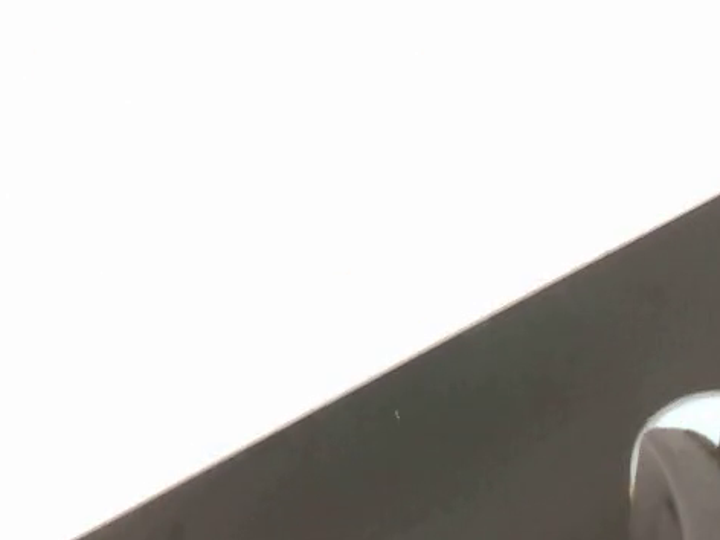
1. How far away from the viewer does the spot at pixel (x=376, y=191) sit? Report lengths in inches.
That's 20.0 inches.
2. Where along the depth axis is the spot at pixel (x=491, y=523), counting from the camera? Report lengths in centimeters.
52.1 centimeters.
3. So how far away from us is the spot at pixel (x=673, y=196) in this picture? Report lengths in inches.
It's about 23.7 inches away.
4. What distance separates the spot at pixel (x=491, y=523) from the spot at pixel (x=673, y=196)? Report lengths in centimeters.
About 24.2 centimeters.
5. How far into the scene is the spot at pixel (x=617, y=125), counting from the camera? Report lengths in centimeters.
Somewhere near 54.6 centimeters.
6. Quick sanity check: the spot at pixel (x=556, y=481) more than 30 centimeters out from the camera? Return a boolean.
True
